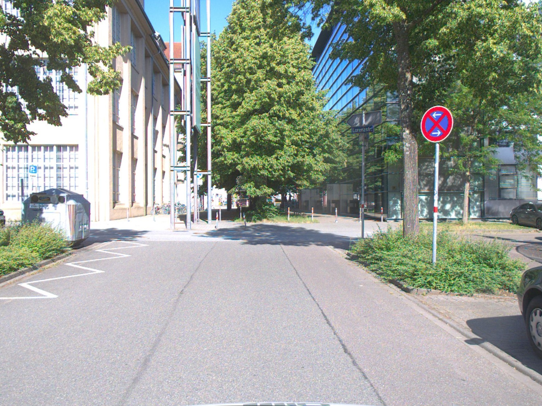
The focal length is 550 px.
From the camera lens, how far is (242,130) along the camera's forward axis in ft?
107

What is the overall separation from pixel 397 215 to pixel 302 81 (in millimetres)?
10541

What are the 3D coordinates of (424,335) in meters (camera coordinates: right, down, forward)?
(1.76, 1.45, 6.32)

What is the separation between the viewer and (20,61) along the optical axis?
470 inches

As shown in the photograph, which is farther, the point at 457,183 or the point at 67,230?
the point at 457,183

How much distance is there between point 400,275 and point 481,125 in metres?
21.7

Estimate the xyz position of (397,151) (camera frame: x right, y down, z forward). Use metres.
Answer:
(7.44, -2.91, 32.48)

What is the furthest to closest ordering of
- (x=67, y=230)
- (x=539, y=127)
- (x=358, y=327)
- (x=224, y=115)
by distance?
(x=224, y=115), (x=539, y=127), (x=67, y=230), (x=358, y=327)

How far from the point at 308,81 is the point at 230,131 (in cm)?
678

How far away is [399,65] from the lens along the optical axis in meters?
11.9

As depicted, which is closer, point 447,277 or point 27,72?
point 447,277

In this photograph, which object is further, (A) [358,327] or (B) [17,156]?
(B) [17,156]

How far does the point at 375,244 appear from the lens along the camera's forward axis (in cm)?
1217

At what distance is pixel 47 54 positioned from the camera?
1118cm

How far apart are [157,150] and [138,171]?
42.9 ft

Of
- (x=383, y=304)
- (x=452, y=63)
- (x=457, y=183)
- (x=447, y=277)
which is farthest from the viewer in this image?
(x=457, y=183)

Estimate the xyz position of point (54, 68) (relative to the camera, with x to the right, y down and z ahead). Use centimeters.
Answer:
(-464, -275, 1160)

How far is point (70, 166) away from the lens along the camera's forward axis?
114 ft

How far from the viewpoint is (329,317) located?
23.4 feet

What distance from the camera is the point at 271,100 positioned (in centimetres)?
3120

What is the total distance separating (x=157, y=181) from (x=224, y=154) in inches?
1120

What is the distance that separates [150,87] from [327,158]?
74.4 ft

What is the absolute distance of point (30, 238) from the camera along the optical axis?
12.7m
